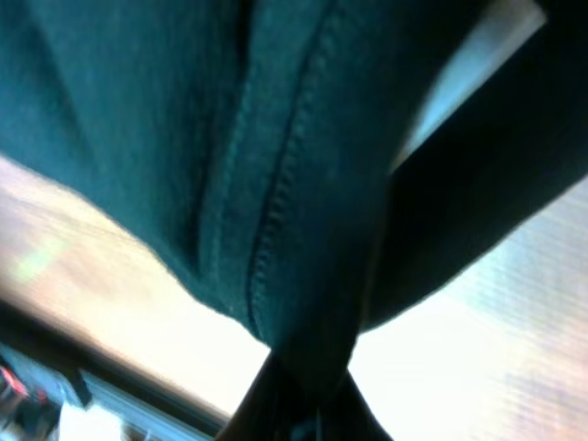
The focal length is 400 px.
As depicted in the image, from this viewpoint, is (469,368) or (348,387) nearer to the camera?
(348,387)

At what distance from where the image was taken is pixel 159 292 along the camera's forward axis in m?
0.203

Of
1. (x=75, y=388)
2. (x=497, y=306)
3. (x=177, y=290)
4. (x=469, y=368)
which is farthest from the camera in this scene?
(x=75, y=388)

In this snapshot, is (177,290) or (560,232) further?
(177,290)

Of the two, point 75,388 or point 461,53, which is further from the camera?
point 75,388

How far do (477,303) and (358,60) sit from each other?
0.287ft

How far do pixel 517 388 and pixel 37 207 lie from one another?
0.752 feet

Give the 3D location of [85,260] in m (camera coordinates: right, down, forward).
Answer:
(-0.112, 0.021, 0.216)

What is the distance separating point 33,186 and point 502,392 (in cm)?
22.1

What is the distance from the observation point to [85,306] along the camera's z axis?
256 millimetres

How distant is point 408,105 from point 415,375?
12.0 cm

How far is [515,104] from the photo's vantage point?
0.077 metres

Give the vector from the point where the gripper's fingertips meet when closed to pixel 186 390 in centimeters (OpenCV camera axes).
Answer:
(-7.6, 8.3, 18.1)

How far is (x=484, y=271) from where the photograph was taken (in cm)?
11.6

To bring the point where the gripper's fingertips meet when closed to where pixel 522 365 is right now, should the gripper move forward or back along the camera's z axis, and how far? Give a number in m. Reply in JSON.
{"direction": "forward", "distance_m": 0.039}

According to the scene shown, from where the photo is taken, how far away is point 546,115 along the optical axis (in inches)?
2.96

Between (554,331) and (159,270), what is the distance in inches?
6.32

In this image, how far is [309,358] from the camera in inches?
3.16

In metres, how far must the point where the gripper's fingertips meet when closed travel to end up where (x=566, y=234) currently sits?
0.075

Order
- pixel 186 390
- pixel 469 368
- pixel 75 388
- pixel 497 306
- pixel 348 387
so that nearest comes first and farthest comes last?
pixel 348 387 < pixel 497 306 < pixel 469 368 < pixel 186 390 < pixel 75 388

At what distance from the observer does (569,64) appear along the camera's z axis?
2.78 inches

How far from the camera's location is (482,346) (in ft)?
0.445

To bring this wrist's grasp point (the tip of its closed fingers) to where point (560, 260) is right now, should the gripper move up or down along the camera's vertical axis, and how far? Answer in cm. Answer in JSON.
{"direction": "up", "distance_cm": 2.4}

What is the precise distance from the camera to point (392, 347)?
0.512ft

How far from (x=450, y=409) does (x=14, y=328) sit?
1.012ft

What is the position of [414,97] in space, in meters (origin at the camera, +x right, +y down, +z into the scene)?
(0.026, -0.026, 0.083)

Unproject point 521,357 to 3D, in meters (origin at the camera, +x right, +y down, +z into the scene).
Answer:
(0.077, 0.046, 0.132)
